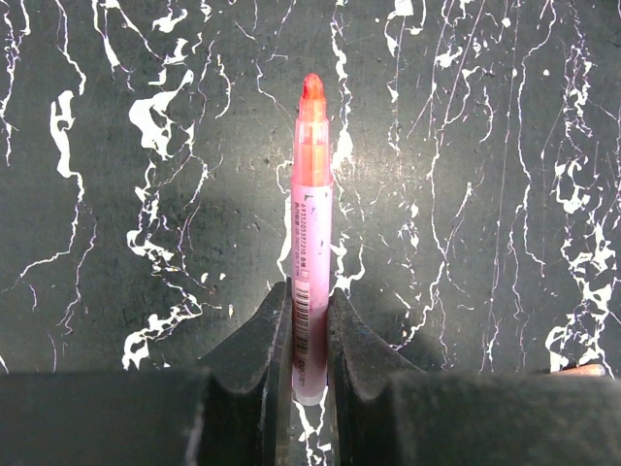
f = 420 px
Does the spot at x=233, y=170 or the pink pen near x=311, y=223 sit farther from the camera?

The spot at x=233, y=170 is more distant.

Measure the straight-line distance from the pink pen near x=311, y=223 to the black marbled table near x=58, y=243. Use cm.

Somewhere around 22.2 centimeters.

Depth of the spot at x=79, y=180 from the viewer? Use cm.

Somewhere near 26.2 centimeters.

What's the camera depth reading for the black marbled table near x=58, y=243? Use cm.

26.3 centimeters, roughly.

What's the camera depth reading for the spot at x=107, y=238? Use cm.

Approximately 26.8 centimeters.

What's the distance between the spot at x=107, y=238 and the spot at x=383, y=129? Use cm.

I get 19.7 centimeters.

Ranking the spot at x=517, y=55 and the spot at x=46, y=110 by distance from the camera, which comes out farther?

That would be the spot at x=517, y=55.

